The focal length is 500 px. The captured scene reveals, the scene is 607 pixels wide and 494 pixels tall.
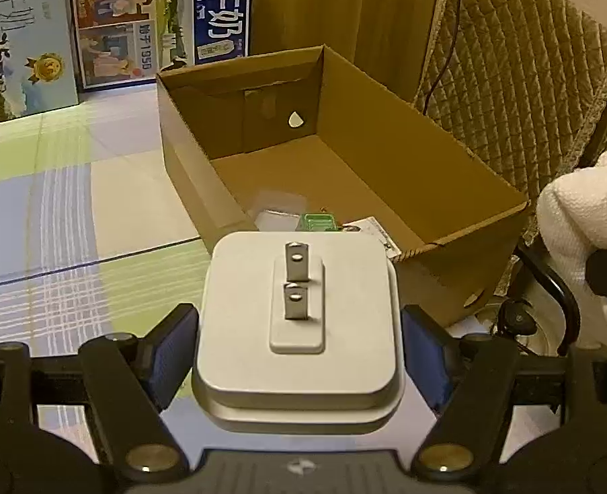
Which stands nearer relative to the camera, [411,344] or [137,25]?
[411,344]

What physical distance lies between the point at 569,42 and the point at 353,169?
43.3 cm

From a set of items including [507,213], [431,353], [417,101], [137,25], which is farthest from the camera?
[417,101]

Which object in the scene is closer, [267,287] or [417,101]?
[267,287]

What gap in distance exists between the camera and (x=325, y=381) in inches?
4.75

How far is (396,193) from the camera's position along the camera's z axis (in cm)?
54.0

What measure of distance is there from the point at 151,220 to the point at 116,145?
0.157m

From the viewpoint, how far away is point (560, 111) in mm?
718

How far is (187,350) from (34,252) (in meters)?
0.418

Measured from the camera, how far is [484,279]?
415mm

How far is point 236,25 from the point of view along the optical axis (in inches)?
28.36

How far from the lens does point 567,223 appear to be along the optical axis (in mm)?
183

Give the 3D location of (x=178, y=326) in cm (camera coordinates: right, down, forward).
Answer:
(-3.2, 2.1, 12.5)

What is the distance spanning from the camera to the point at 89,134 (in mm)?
624

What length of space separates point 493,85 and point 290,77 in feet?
1.514

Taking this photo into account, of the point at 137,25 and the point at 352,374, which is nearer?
the point at 352,374

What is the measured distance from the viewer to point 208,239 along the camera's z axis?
46.9 centimetres

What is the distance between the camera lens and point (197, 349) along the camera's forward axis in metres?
0.130

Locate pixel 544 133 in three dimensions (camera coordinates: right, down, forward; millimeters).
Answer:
(404, -181, 759)

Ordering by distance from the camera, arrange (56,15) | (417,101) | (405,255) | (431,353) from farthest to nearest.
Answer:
1. (417,101)
2. (56,15)
3. (405,255)
4. (431,353)

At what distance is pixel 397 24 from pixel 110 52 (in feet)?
1.996

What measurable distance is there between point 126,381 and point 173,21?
71.3 cm

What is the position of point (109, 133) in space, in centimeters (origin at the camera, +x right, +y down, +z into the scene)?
(-26.0, -14.8, 62.9)
